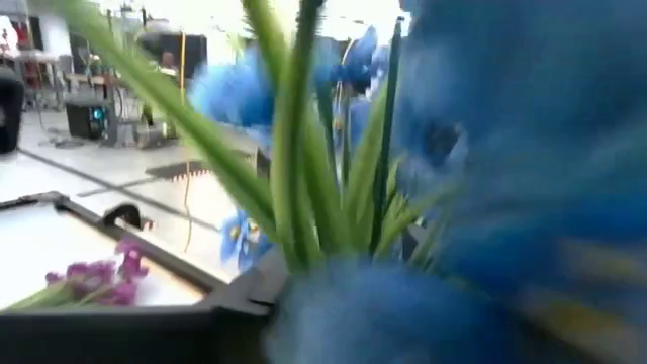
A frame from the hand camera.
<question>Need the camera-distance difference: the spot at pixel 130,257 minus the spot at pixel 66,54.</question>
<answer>approx. -13.5 ft</answer>
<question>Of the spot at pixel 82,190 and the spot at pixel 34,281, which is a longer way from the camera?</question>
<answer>the spot at pixel 82,190</answer>
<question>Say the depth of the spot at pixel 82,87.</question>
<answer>approx. 15.5 ft</answer>
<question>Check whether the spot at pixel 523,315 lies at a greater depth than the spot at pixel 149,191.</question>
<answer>no</answer>
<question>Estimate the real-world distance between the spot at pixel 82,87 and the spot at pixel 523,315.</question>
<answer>approx. 20.0 ft</answer>
